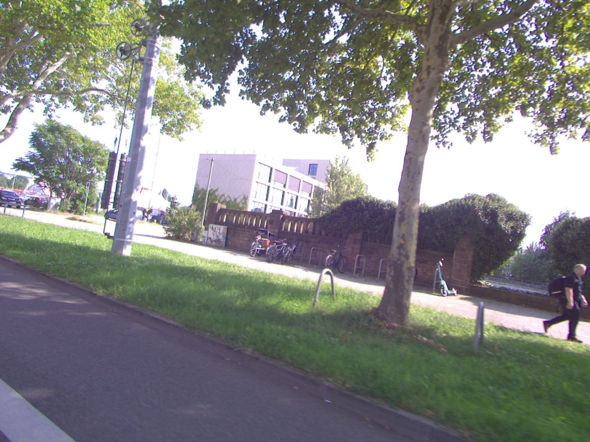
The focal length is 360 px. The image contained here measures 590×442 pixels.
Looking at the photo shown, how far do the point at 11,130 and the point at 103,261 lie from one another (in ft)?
52.9

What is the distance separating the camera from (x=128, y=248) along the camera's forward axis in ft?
35.9

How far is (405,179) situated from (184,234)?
1848 cm

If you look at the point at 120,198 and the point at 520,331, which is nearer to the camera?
the point at 520,331

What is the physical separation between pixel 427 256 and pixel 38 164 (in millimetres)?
39730

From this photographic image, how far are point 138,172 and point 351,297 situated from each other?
7.21 meters

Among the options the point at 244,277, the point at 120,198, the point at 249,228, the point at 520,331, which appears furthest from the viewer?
the point at 249,228

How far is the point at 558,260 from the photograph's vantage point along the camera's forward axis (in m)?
13.3

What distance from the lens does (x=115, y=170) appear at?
37.0 feet

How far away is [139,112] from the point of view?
11.0 m

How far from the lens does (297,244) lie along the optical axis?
59.8 ft

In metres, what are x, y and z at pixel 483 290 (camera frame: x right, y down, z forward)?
(7.04, 2.49, 13.13)

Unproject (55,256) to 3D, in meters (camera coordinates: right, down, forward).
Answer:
(-4.79, 0.70, 7.59)

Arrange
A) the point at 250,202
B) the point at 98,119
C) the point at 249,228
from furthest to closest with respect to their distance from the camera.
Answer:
the point at 250,202
the point at 98,119
the point at 249,228

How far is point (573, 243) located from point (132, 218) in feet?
47.2

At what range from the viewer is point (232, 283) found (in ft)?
24.5

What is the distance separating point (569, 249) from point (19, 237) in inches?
664

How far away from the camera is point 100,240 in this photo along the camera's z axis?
12.9 m

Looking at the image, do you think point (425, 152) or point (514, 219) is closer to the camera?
point (425, 152)

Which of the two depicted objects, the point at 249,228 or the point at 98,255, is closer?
the point at 98,255

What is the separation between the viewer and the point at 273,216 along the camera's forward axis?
63.1 ft

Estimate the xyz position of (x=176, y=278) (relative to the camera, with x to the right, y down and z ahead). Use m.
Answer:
(-2.31, 1.08, 7.23)

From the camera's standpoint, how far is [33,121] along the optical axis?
1520 inches
